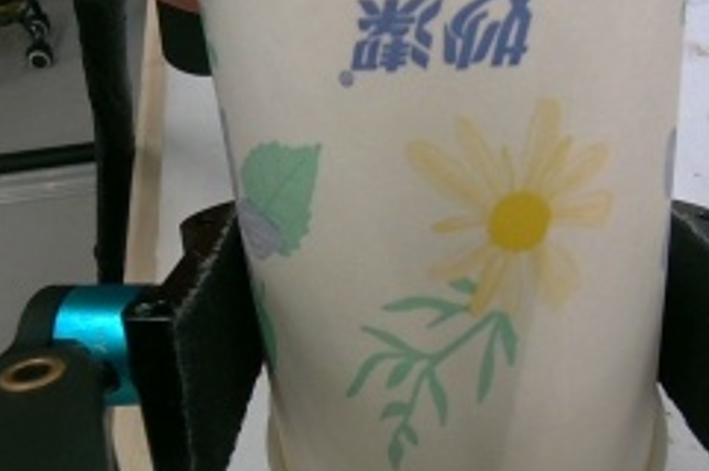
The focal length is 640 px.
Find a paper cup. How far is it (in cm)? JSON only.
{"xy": [445, 63], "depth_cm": 6.7}
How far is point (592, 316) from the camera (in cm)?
8.1
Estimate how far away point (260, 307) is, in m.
0.091
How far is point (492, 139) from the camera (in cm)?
7.0
